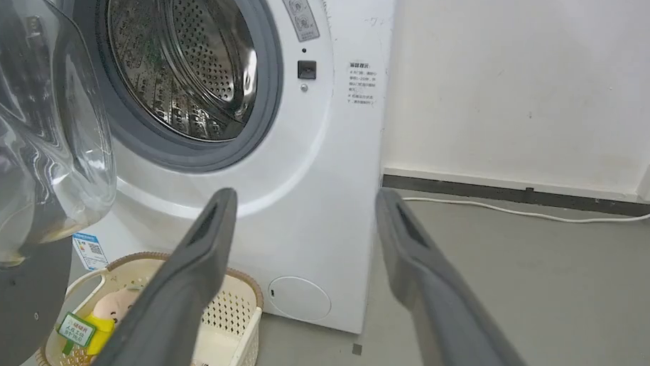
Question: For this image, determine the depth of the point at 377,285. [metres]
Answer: I'd estimate 0.747 metres.

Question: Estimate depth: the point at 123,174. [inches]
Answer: Its depth is about 22.1 inches.

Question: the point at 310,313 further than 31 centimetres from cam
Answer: Yes

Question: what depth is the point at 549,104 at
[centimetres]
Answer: Depth: 86.0 centimetres.

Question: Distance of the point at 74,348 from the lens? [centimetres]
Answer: The point at 74,348 sits about 48.2 centimetres away.

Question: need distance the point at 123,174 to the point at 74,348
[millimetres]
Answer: approx 277 millimetres

